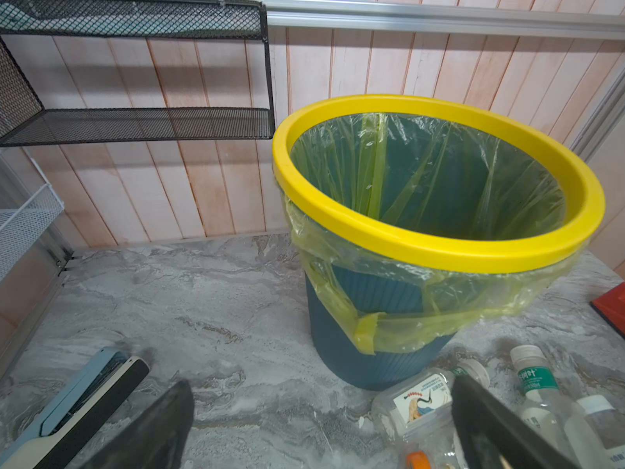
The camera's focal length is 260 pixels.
gap fingertips the bin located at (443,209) - 33 centimetres
